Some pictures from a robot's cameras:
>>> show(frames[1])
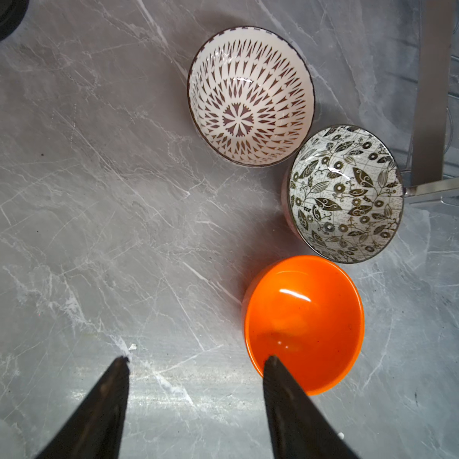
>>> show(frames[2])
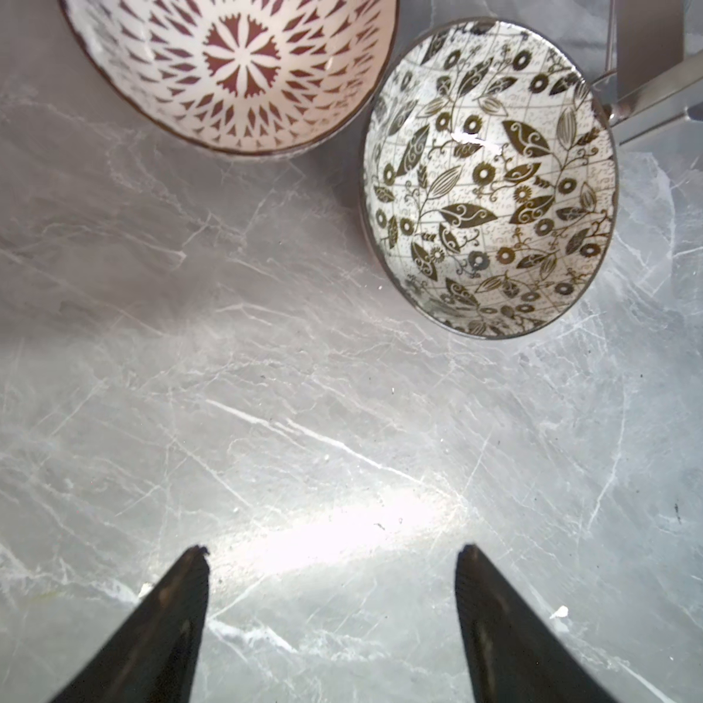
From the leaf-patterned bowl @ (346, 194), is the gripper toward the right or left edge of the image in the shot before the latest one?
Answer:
left
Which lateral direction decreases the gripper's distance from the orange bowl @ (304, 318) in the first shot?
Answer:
right
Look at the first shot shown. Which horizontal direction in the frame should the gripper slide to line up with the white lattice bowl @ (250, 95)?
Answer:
right
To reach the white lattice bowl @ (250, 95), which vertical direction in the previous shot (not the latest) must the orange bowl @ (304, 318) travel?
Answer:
up
